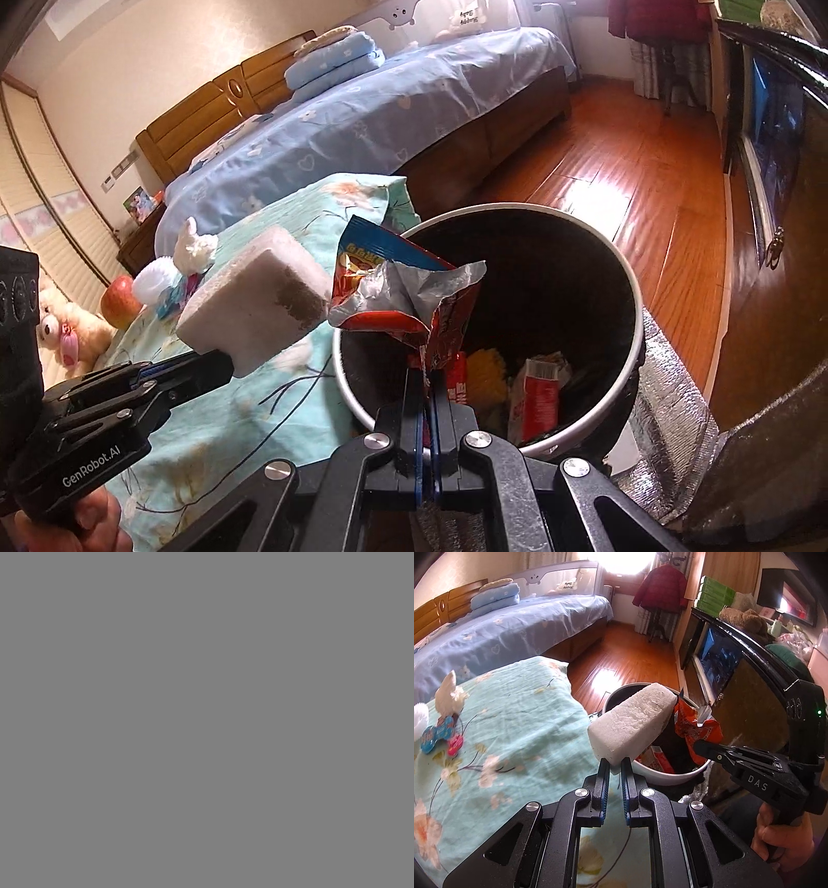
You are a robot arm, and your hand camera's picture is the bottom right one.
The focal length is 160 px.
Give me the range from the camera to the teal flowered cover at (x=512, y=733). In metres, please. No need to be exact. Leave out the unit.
0.17

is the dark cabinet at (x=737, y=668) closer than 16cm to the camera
Nope

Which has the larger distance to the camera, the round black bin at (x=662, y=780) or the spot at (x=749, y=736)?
spot at (x=749, y=736)

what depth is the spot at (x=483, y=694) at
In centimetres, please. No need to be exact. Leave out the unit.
21

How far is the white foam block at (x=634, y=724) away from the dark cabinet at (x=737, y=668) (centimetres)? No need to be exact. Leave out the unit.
51

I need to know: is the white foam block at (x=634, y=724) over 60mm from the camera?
Yep

